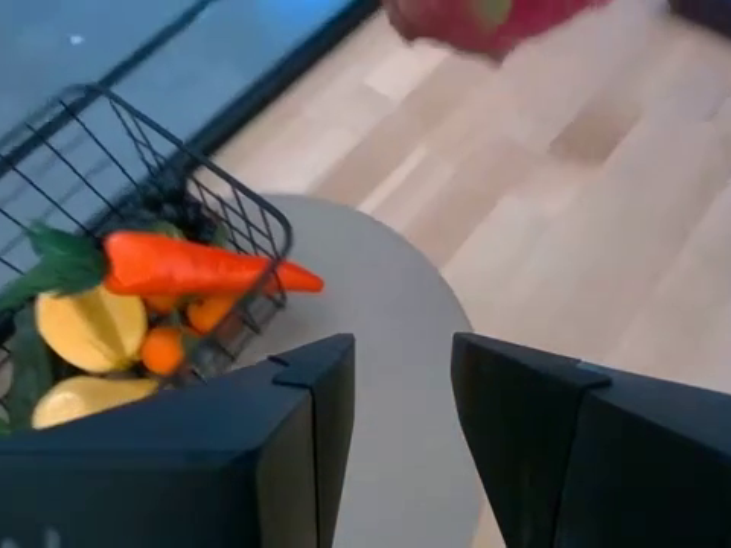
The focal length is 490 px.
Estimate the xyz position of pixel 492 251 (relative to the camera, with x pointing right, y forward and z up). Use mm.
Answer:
(105, 412, 18)

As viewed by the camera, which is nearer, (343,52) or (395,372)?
(395,372)

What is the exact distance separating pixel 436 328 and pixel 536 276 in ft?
0.305

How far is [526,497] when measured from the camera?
0.078 m

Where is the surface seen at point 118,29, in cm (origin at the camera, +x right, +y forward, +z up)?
(-91.0, 178.8, 89.8)

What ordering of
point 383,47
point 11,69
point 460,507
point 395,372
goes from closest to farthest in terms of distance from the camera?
point 460,507 → point 395,372 → point 383,47 → point 11,69

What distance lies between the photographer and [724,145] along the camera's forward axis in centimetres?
43.8

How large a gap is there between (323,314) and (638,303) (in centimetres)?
24.7

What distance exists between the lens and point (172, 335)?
1.183 feet

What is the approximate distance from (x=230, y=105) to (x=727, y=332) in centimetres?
46.3

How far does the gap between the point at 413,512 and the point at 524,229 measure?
240 millimetres

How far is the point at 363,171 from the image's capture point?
454 millimetres

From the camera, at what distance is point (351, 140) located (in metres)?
0.469

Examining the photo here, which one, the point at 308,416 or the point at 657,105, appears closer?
the point at 308,416

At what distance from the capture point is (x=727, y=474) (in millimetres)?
42

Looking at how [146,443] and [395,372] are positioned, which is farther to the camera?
[395,372]

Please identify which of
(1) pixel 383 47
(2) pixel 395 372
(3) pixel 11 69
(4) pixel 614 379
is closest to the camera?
(4) pixel 614 379

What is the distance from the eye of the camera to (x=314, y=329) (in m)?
0.393

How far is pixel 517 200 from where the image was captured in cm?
43.1

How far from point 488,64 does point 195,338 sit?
383mm

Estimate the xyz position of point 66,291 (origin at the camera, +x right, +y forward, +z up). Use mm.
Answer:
(-177, 287, -10)

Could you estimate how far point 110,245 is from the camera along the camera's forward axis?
28.9 cm

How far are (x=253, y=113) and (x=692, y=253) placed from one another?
1.342ft
